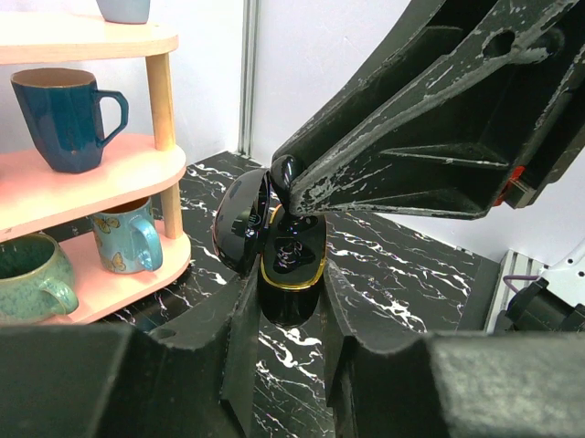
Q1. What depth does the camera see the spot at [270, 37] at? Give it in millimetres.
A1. 862 mm.

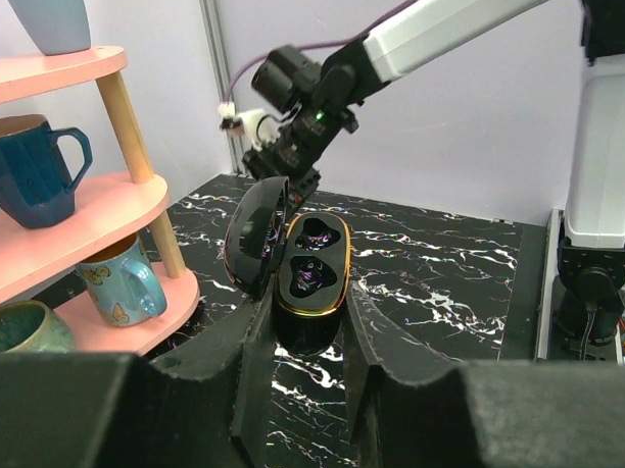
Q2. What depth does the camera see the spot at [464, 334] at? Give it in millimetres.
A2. 523 mm.

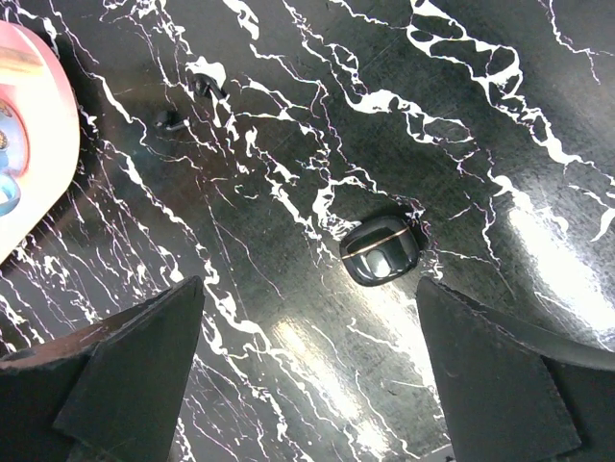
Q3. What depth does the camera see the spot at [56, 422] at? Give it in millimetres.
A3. 65 mm.

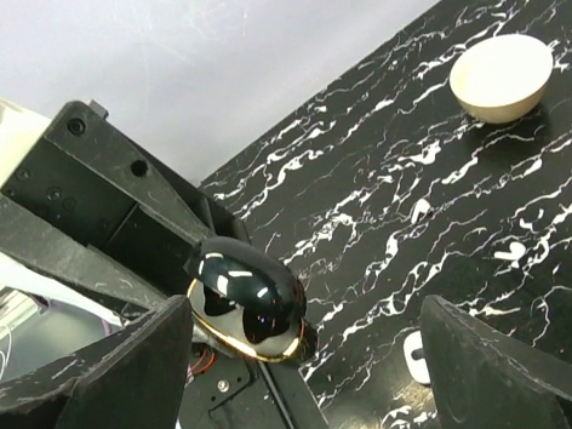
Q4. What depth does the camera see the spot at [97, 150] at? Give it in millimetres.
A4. 214 mm.

